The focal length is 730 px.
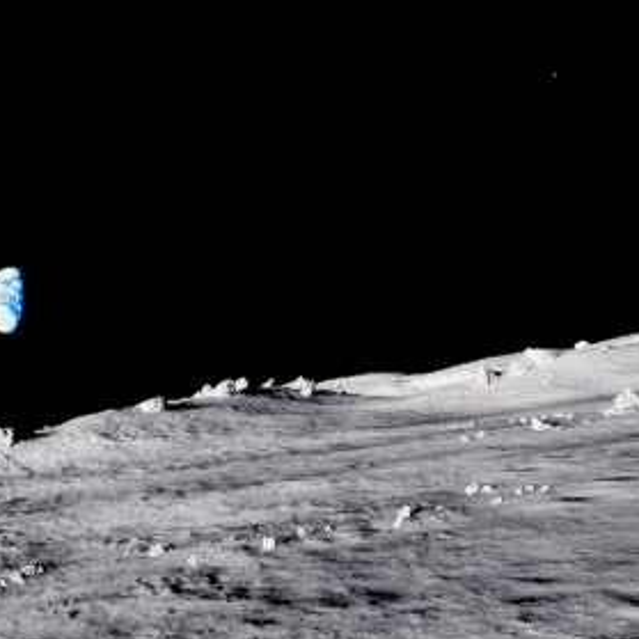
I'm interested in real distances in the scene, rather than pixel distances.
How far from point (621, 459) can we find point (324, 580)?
48.4 ft

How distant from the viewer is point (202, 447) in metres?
69.6

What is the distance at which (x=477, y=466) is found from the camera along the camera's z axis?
1129 inches

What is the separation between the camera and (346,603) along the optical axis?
35.3 ft

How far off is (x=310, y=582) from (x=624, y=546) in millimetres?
5213

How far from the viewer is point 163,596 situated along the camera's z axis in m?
13.3

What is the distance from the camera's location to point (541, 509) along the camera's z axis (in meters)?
16.7

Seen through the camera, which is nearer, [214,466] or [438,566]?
[438,566]

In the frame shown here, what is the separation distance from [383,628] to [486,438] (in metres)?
32.7

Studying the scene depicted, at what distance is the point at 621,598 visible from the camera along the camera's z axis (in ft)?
29.8

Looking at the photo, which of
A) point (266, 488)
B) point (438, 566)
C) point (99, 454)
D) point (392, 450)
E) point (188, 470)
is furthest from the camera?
point (99, 454)

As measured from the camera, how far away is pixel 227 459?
183 feet

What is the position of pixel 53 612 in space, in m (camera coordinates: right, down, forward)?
(-5.34, 5.91, 13.46)

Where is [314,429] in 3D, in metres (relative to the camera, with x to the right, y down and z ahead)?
(-0.68, 11.90, 74.99)

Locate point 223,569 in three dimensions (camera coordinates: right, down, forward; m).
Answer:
(-2.12, 5.53, 15.20)

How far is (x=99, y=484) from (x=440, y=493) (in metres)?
35.1

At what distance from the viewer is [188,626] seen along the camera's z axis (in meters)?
10.7

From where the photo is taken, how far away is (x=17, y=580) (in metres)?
18.9

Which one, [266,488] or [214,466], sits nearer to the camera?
[266,488]

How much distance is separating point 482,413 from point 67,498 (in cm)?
4765

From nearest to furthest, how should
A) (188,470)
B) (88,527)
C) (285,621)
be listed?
1. (285,621)
2. (88,527)
3. (188,470)

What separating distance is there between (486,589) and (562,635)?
8.13 ft

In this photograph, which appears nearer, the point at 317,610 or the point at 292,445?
the point at 317,610
